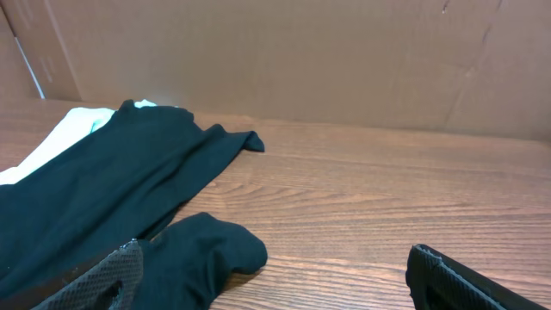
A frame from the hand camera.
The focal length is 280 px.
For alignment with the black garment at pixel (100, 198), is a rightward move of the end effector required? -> nope
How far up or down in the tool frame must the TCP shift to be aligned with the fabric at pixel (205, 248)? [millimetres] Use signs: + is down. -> 125
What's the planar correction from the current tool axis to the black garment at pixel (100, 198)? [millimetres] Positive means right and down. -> [-202, 113]
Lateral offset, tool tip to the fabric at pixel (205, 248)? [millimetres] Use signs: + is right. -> -68
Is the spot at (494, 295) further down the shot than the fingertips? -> yep
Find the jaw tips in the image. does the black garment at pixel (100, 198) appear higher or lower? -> higher
